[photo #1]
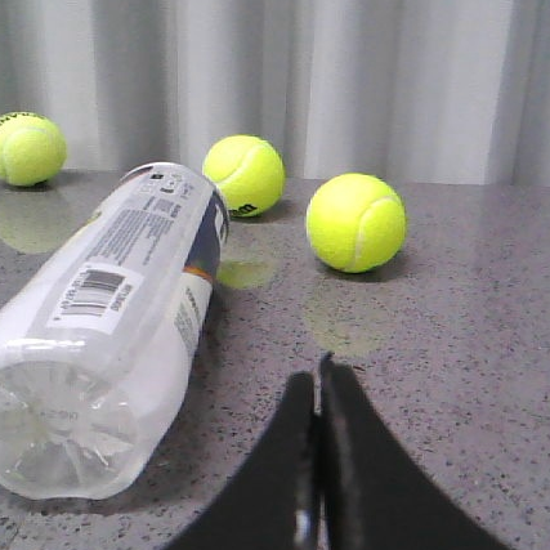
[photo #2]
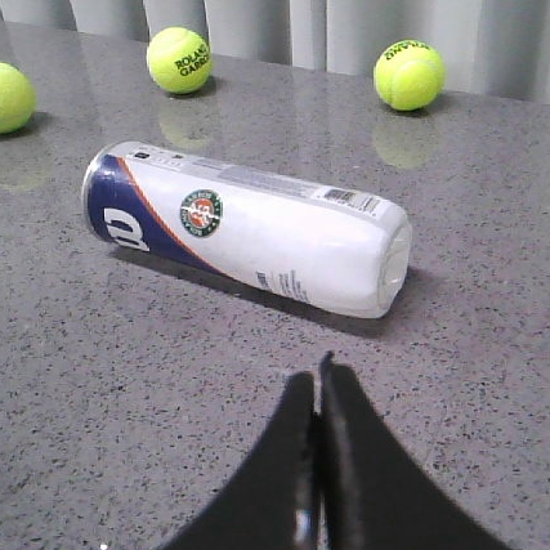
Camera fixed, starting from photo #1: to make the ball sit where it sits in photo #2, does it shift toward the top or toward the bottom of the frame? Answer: toward the top
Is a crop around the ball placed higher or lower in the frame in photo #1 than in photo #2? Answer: lower
